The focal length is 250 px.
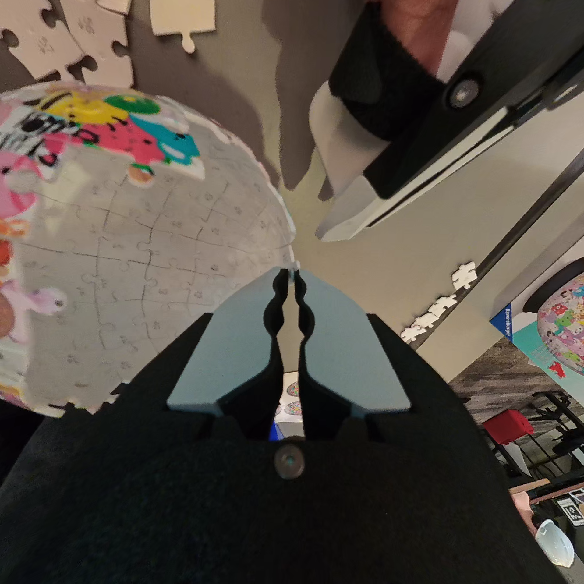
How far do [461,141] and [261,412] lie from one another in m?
0.102

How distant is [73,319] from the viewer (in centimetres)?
7.4

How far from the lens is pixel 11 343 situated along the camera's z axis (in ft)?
0.197

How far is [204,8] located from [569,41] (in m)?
0.138

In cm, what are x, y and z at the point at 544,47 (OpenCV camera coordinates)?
(5.5, -5.3, 5.3)

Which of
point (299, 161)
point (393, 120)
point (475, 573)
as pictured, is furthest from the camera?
point (299, 161)

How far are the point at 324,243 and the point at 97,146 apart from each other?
0.549ft

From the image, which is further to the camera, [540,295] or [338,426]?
[540,295]

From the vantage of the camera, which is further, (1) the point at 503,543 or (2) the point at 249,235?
(2) the point at 249,235

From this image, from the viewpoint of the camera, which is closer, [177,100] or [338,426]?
[338,426]

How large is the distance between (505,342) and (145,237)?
2.571 m

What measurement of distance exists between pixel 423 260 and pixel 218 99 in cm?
21.9

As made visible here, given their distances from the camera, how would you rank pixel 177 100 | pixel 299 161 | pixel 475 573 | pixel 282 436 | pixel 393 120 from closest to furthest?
pixel 475 573 → pixel 393 120 → pixel 177 100 → pixel 299 161 → pixel 282 436

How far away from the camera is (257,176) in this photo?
0.104 metres

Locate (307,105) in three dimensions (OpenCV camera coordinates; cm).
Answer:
(1.0, -10.9, 14.4)

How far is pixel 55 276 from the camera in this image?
0.209ft

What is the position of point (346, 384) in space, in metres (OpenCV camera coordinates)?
(0.015, 0.026, 0.069)

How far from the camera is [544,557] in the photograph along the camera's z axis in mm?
42

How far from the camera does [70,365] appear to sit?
0.249 ft

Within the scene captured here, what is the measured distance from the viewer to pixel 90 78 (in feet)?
0.385

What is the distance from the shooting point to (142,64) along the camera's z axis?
0.119 meters

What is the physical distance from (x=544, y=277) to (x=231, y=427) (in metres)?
0.411

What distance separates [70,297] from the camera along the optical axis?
7.0 cm
